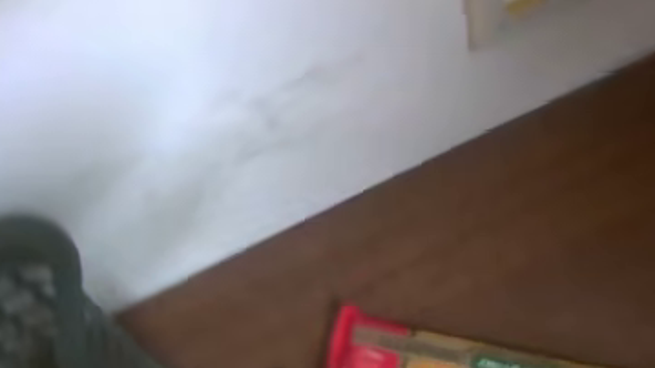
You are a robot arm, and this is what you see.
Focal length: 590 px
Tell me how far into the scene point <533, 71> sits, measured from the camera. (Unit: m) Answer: ~0.601 m
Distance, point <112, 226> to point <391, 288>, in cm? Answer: ~27.4 cm
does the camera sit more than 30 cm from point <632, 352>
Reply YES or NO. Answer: YES
